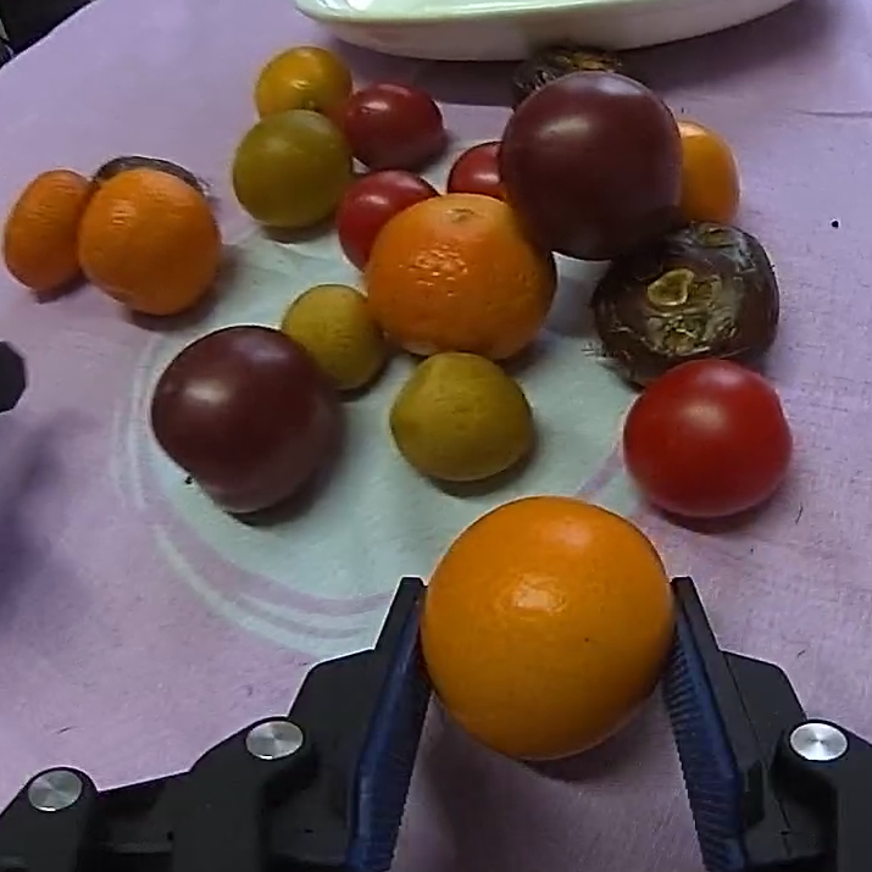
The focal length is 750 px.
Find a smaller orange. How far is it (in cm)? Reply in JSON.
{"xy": [40, 231], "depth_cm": 20.9}
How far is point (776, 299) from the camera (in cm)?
15.6
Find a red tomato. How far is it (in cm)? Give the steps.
Pixel: (704, 440)
Edge pixels: (627, 469), (782, 412)
Apparent span = sqrt((782 - 627)^2 + (469 - 412)^2) = 165 px
Actual span: about 3.0 cm
Depth = focal length * actual span / apparent span = 750 * 3.0 / 165 = 13.6 cm
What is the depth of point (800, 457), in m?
0.148
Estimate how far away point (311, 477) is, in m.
0.162
